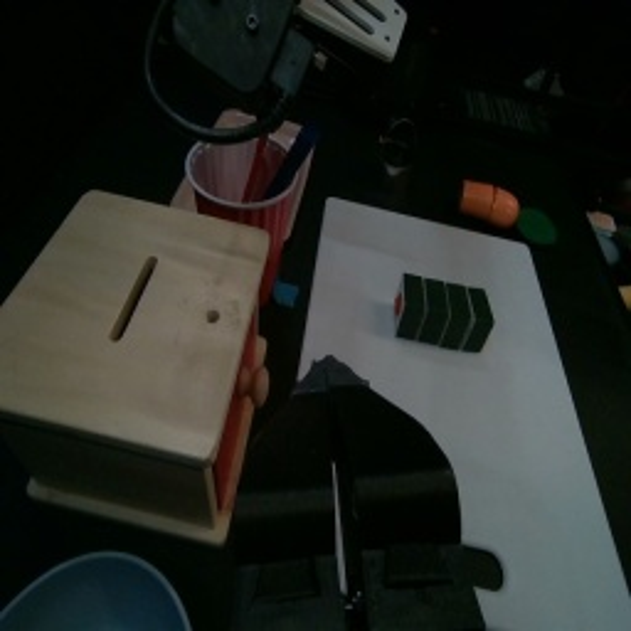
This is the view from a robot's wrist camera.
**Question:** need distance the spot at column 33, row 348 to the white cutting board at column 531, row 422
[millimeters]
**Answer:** 348 millimetres

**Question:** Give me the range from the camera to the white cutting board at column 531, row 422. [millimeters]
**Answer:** 316 millimetres

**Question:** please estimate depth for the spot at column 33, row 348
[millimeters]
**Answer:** 179 millimetres

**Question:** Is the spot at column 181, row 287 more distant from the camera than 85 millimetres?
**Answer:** Yes

